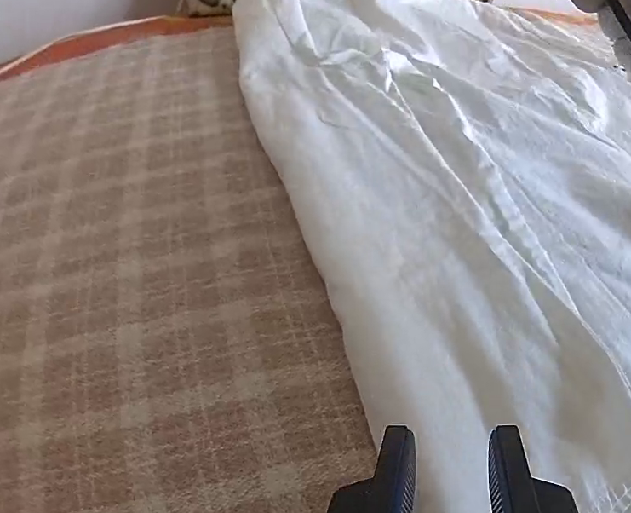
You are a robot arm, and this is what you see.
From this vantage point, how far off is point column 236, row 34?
Maybe 43.5 cm.
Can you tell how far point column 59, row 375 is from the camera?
19.6 cm, roughly.
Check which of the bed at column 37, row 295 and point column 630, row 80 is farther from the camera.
Point column 630, row 80 lies farther out.
